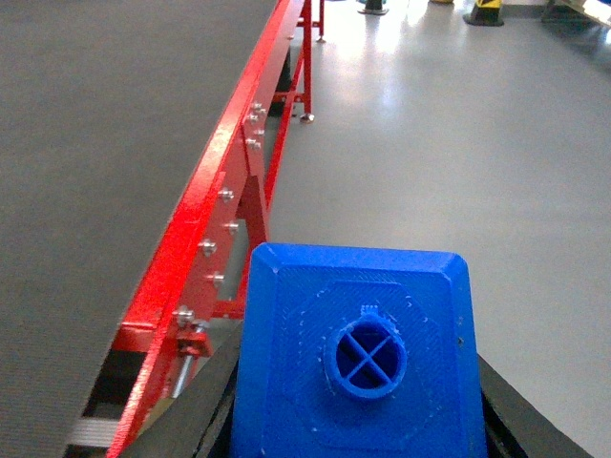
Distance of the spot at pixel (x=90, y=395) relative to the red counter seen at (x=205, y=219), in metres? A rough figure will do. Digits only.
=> 0.19
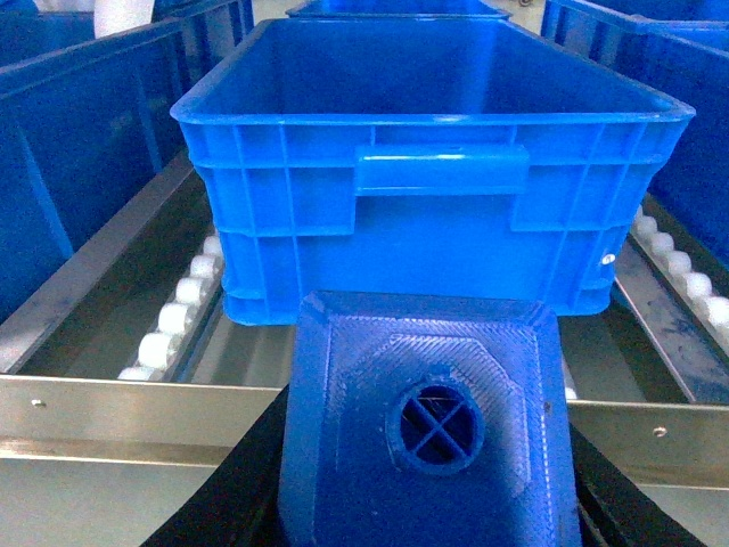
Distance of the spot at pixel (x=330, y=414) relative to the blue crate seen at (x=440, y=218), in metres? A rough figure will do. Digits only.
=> 0.25
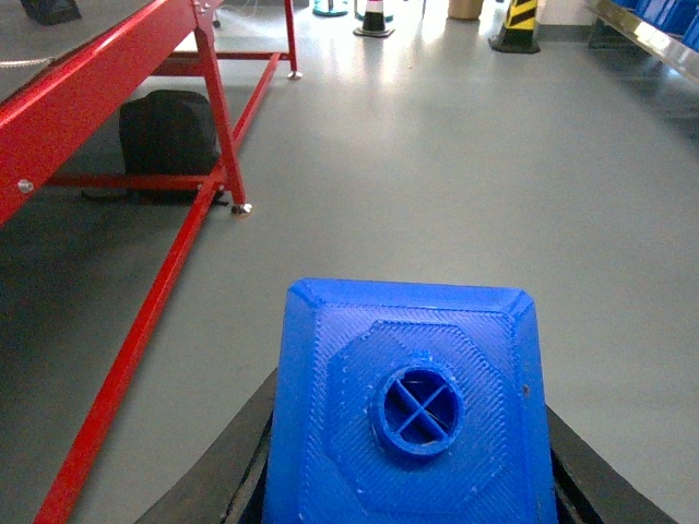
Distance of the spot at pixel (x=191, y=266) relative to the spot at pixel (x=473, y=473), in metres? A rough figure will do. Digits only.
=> 1.57
